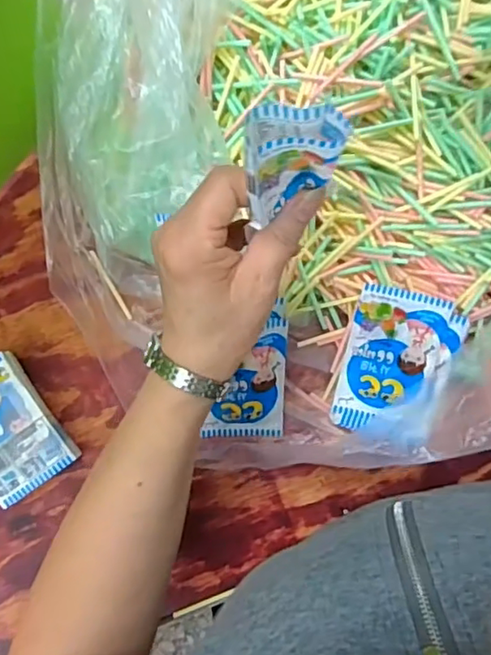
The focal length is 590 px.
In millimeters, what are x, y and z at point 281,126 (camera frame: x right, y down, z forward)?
(15, -86, 253)

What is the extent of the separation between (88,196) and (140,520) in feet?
0.763

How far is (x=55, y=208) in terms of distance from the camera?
0.423 metres

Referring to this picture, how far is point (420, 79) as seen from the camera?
1.365ft

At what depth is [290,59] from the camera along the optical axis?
42.6cm

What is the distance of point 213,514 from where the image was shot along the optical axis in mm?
475

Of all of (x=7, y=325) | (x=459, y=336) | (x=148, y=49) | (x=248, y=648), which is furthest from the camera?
(x=7, y=325)

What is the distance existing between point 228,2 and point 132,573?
372mm

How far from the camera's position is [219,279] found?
0.292 metres

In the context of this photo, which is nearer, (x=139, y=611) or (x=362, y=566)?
(x=362, y=566)

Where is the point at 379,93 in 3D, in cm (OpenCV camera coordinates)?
(9.2, -16.0, 41.1)

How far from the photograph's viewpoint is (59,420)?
1.595 ft

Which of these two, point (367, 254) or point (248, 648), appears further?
point (367, 254)

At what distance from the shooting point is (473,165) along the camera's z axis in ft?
1.379

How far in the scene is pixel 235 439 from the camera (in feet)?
1.560

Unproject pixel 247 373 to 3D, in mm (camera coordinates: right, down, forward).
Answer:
(2, 35, 443)

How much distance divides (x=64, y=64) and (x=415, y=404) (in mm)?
347

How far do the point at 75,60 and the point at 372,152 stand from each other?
211 millimetres

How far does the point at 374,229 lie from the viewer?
0.432 meters

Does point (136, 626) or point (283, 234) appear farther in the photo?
point (136, 626)

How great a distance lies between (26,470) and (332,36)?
0.396 meters

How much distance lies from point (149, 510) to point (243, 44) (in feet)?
1.055

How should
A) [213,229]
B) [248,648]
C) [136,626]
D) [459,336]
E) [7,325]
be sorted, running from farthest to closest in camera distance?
[7,325] → [459,336] → [136,626] → [213,229] → [248,648]
